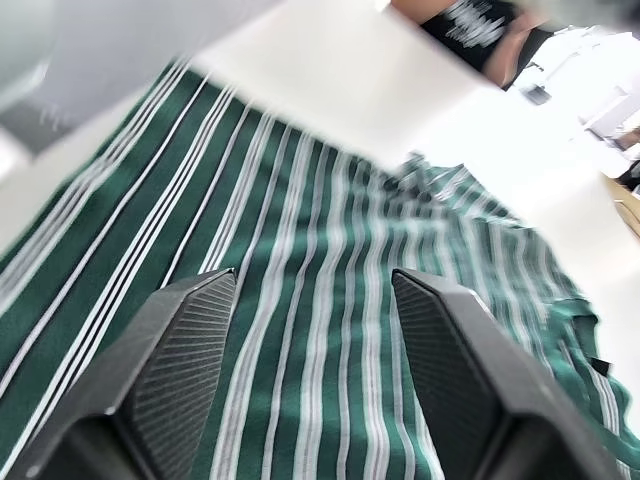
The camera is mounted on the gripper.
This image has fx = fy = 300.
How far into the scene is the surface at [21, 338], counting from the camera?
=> 5.0 inches
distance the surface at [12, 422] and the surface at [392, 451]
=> 6.6 inches
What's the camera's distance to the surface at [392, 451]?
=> 6.2 inches
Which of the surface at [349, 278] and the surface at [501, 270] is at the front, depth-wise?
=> the surface at [349, 278]
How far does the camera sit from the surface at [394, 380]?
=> 7.2 inches
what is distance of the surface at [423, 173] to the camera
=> 13.6 inches
